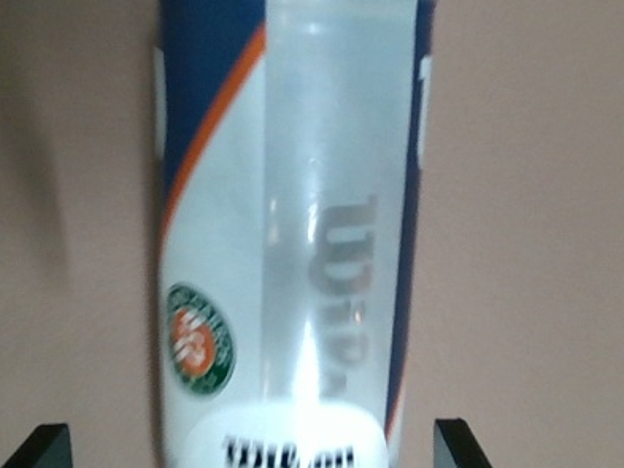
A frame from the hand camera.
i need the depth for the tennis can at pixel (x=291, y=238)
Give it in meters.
Roughly 0.144 metres.
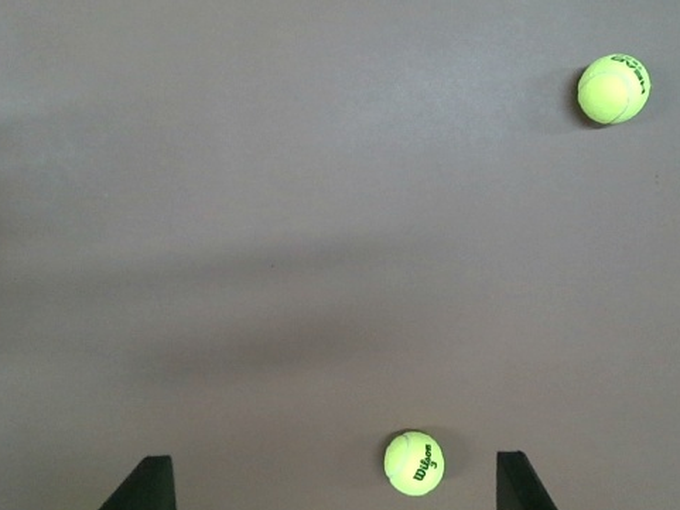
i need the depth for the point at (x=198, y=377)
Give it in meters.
Roughly 0.652 metres.
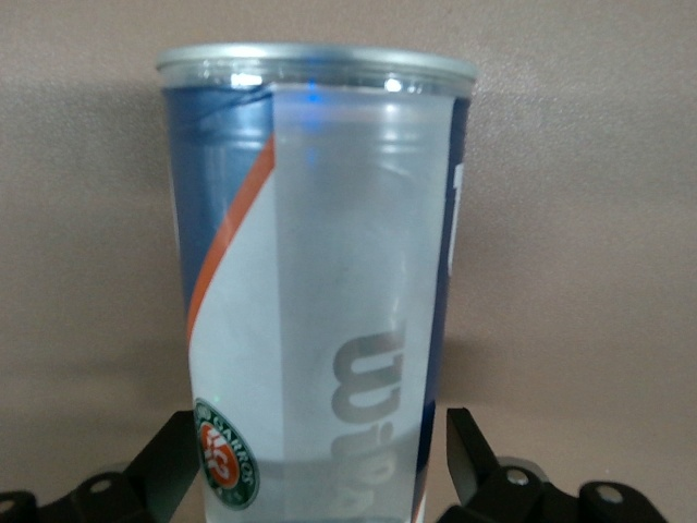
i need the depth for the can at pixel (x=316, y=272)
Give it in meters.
Roughly 0.095 metres.
